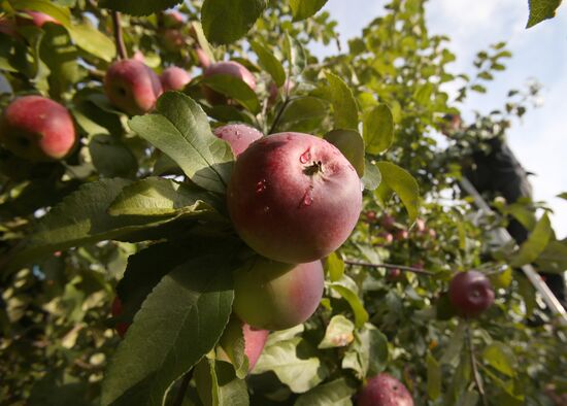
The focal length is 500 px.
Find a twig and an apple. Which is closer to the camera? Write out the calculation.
Twig: at (390, 267), depth: about 58.2 cm
Apple: at (294, 197), depth: about 28.3 cm
Depths: 28.3 < 58.2
Closer: apple
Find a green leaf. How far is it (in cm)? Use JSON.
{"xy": [160, 199], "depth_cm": 28.3}
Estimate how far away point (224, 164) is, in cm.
31.9
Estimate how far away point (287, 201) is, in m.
0.282
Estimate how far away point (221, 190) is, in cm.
31.2
